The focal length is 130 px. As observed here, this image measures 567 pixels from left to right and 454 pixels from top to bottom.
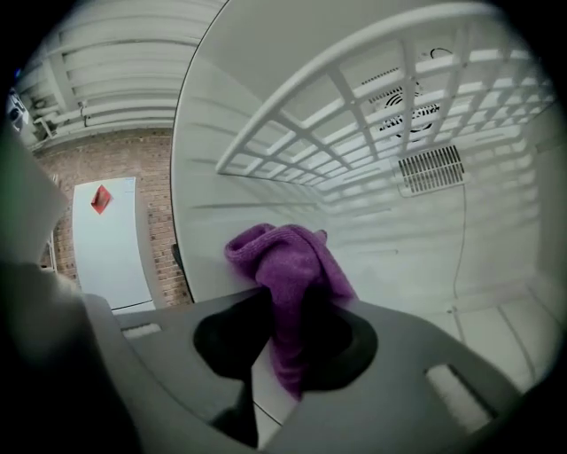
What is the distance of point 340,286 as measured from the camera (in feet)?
0.271

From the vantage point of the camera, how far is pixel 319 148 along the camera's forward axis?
9.7 cm

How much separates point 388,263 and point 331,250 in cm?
9.1

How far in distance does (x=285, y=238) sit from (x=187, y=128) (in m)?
0.125

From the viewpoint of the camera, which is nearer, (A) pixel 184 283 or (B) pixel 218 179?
(B) pixel 218 179

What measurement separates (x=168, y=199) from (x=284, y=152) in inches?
60.42

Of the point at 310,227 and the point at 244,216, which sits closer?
the point at 244,216

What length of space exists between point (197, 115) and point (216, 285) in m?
0.150

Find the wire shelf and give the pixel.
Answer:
[355, 114]

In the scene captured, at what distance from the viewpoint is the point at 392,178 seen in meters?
0.148

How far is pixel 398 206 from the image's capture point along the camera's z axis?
148 mm

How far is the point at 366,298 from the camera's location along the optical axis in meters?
0.181

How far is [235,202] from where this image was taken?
10.9cm

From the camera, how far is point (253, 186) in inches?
4.91

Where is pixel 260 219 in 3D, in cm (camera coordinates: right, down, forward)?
(-2.6, -0.5, 12.5)

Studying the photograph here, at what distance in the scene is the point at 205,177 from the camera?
9.3 cm

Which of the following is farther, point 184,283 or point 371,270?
point 184,283

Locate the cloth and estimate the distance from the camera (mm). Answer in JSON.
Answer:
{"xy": [288, 266], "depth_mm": 86}

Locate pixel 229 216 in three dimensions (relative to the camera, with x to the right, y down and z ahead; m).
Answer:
(-0.047, -0.007, 0.103)
